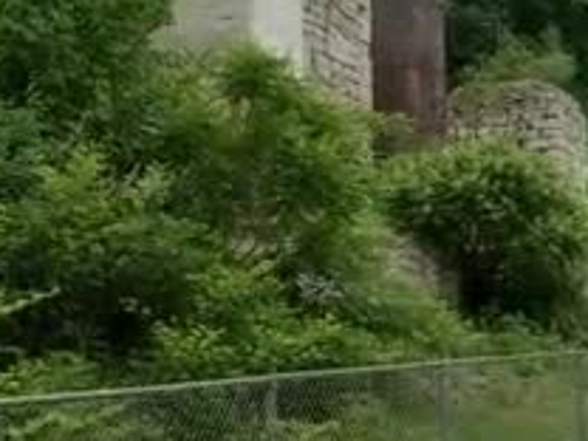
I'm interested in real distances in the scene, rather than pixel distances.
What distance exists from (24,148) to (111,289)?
3.75ft

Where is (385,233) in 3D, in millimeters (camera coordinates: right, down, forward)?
(788, 108, 13954)

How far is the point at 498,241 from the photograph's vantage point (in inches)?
649

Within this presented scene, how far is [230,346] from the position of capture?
10109 mm

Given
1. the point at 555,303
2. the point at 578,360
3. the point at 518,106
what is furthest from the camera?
the point at 518,106

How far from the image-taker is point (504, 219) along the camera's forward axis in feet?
53.6

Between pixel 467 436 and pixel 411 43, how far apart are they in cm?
1119

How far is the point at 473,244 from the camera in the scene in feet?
54.4

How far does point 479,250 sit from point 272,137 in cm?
544

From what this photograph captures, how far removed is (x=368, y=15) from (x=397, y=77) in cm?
137

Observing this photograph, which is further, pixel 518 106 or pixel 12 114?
pixel 518 106

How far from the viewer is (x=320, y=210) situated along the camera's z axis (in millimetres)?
11756

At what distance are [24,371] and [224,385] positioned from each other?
2.52m

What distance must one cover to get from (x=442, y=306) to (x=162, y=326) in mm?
4016

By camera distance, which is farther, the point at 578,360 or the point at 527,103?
the point at 527,103

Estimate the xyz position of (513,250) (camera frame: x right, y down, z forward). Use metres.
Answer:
(2.23, 0.30, 16.53)

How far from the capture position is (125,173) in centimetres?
1138

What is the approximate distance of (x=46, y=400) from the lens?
521 cm

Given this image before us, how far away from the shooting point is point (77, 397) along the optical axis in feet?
17.8

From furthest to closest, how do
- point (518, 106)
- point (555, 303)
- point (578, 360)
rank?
point (518, 106)
point (555, 303)
point (578, 360)

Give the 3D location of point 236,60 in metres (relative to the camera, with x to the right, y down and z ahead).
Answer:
(-0.43, -1.19, 12.17)

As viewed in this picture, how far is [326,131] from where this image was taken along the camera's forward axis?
1202cm
